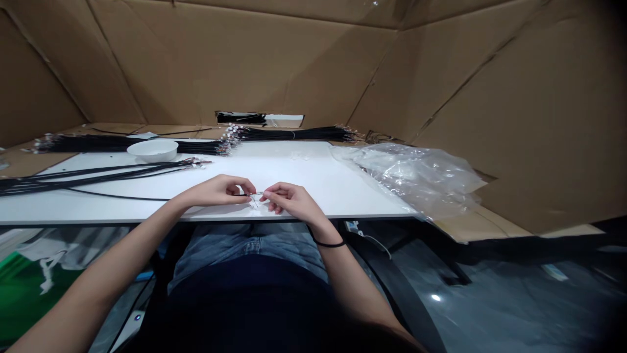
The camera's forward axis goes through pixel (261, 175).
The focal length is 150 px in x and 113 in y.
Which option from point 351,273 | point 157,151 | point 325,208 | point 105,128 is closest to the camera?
point 351,273

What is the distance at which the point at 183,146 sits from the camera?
1.566ft

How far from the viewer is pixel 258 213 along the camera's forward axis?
0.961 ft

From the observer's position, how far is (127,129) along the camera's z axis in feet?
1.930

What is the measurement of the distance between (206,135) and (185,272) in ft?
1.863

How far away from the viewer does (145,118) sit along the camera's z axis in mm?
646

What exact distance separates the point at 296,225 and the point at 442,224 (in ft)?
0.932

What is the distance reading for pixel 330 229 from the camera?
0.817ft

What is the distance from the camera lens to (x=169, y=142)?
433 millimetres

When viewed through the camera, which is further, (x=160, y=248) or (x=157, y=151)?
(x=160, y=248)

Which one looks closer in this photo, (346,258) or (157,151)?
(346,258)

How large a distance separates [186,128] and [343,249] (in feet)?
2.443

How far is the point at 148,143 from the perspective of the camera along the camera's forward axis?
1.373 feet

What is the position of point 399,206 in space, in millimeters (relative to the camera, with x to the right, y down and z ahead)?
(297, 87, 332)

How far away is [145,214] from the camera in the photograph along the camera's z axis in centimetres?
27.7

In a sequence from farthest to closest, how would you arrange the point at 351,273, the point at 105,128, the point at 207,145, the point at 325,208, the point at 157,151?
the point at 105,128
the point at 207,145
the point at 157,151
the point at 325,208
the point at 351,273

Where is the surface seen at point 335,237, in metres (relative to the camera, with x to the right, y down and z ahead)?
(0.117, 0.130, 0.245)

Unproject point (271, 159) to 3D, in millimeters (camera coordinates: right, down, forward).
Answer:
(33, -67, 483)

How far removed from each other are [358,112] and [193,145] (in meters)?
0.733

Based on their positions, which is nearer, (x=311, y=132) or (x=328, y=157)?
(x=328, y=157)

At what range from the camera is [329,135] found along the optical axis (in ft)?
2.175

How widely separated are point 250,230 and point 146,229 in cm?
26.5

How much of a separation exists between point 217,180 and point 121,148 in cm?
42.6
